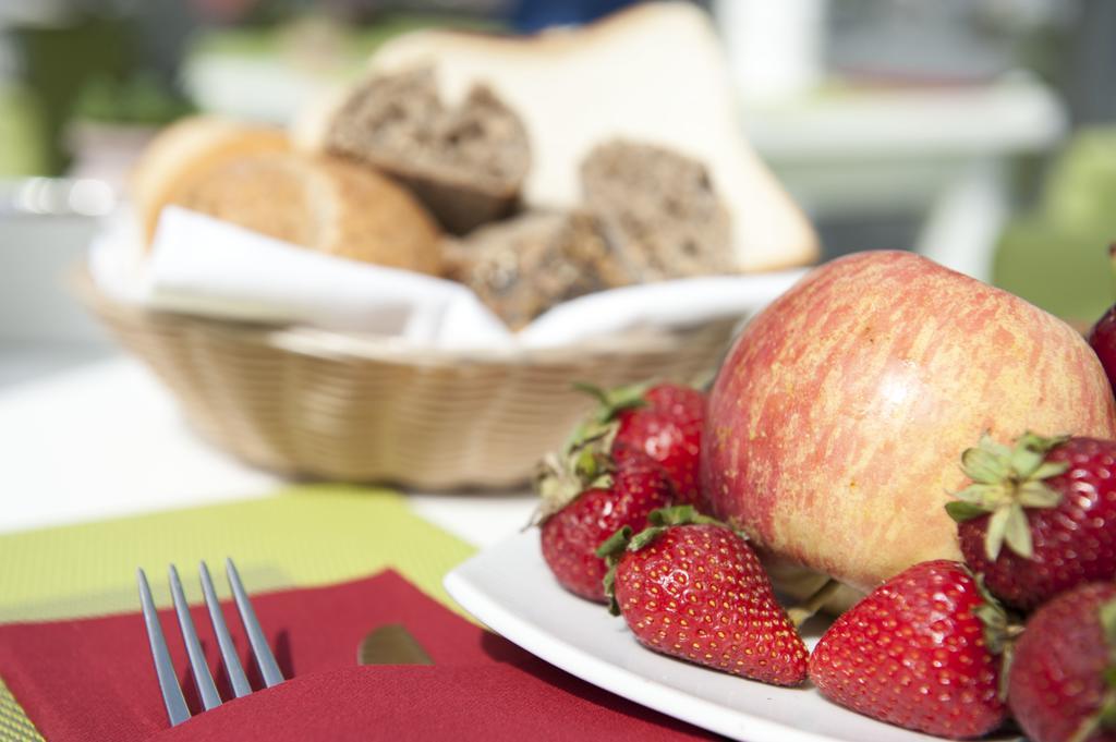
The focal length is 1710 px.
Q1. distance from camera to the strawberry at (702, 597)?
A1. Approximately 36.7 cm.

Q2. Compute the norm of the vector from the white plate at (633, 667) to the dark rye bread slice at (436, 145).
A2. Around 29.2 cm.

Q3. Of the two, the wicker basket and the white plate, which is closest to the camera?
A3. Going with the white plate.

Q4. Depth to point (392, 150), please.
A4. Close to 60.7 cm.

Q5. The bread roll at (319, 207) or point (892, 420): which one is nearer the camera?
A5. Point (892, 420) is closer.

Q6. What's the z-distance of the dark rye bread slice at (436, 145) from the camera?
A6. Maybe 61.5 cm.

